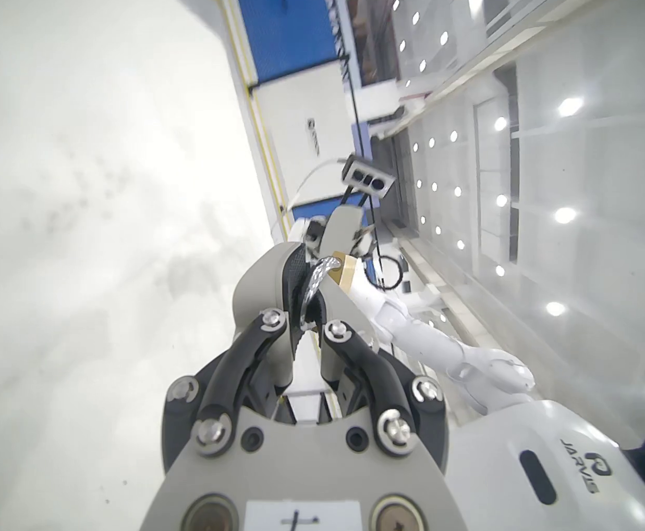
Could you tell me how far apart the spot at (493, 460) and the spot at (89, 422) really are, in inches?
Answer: roughly 19in
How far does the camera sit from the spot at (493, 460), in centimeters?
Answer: roughly 34cm
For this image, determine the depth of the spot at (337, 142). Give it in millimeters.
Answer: roughly 2636mm
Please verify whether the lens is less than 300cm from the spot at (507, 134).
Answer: no
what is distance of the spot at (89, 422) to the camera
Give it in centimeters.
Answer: roughly 18cm
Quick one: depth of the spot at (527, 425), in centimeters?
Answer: roughly 36cm
